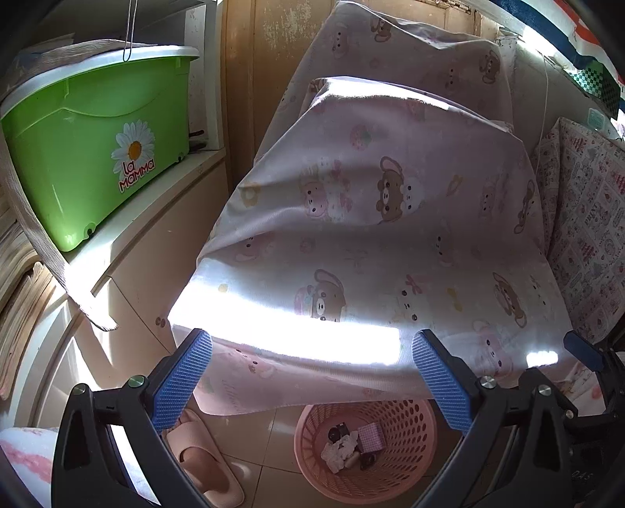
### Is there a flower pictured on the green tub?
Yes, a white daisy with a yellow-orange center is printed on it.

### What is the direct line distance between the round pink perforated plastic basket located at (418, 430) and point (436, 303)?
approx 0.293 m

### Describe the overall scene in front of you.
A large pale pink sheet with cartoon animal prints is draped over something in the middle, with bright sunlight falling across it. A green tub sits on a pale ledge to the left, while a pink basket holding a few small items and a slipper rest on the tiled floor below. Your two gripper fingers with blue ridged pads reach in from the bottom of the view.

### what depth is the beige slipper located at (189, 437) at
Its depth is about 0.374 m.

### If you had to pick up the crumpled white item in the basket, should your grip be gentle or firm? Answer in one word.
Gentle

